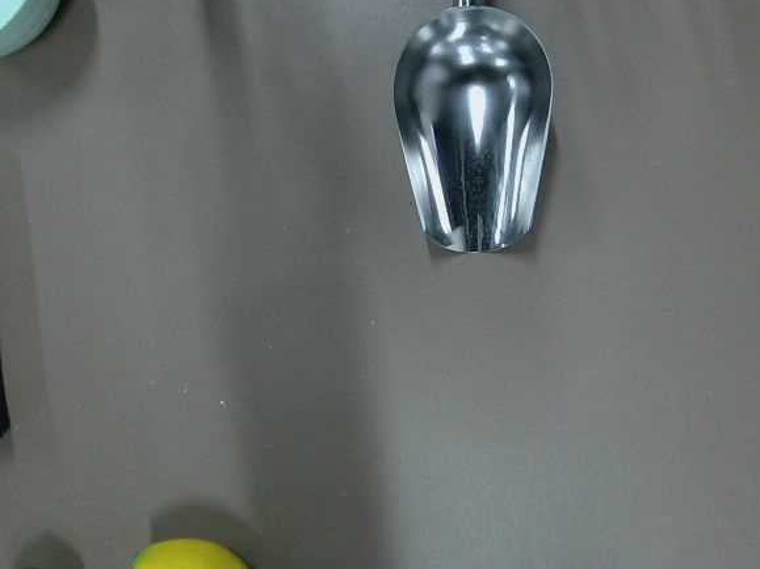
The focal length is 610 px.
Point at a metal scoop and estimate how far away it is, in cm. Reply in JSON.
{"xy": [475, 163], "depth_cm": 37.5}
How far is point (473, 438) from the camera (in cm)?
39.2
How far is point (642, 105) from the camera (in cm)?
39.6
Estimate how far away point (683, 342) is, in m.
0.385
